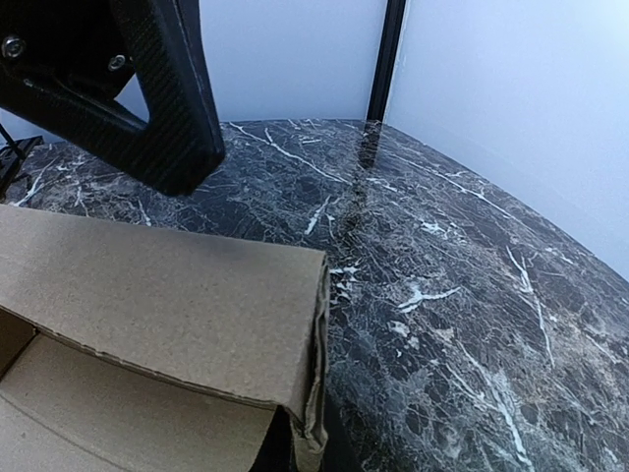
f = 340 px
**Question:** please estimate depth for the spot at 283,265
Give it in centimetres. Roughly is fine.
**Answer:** ~8 cm

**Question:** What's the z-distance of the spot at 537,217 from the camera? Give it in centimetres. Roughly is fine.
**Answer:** ~42 cm

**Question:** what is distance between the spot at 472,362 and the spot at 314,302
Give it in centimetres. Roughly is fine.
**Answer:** ~18 cm

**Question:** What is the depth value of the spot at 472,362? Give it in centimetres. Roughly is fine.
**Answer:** ~20 cm

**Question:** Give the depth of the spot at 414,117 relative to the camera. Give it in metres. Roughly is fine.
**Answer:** ~0.68 m

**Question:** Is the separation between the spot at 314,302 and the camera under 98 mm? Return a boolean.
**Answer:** True

